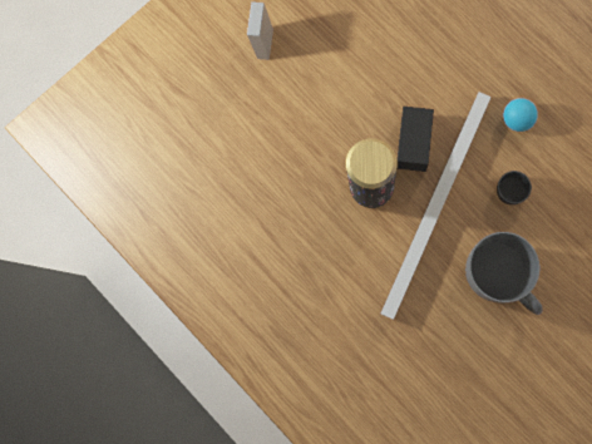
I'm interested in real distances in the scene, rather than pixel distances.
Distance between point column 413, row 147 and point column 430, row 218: 0.09 m
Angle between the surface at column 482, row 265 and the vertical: 90°
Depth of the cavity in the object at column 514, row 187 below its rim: 0.02 m
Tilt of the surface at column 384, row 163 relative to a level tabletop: 0°
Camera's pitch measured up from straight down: 10°
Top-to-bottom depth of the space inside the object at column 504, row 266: 0.06 m
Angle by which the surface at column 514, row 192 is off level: 1°
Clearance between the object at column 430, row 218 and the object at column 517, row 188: 0.05 m
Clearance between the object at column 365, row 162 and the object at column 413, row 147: 0.01 m
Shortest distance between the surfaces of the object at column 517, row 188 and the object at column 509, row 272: 0.04 m
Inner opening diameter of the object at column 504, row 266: 0.07 m
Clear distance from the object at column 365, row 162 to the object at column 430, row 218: 0.04 m
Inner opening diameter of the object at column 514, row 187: 0.04 m
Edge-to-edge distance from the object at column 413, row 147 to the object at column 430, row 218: 0.02 m
